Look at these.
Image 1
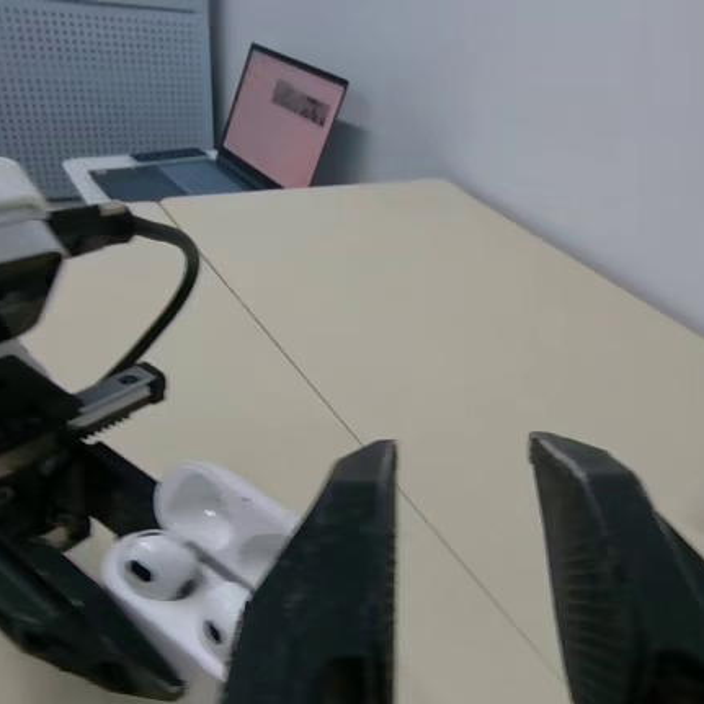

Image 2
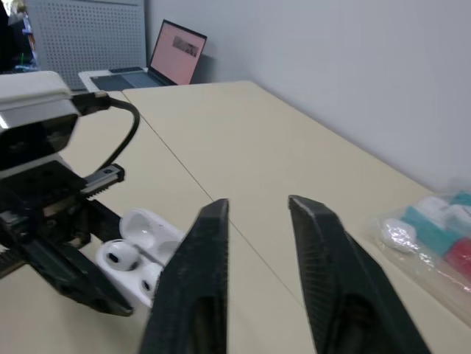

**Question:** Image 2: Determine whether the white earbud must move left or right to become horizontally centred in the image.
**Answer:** Right.

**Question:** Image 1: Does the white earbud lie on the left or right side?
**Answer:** Left.

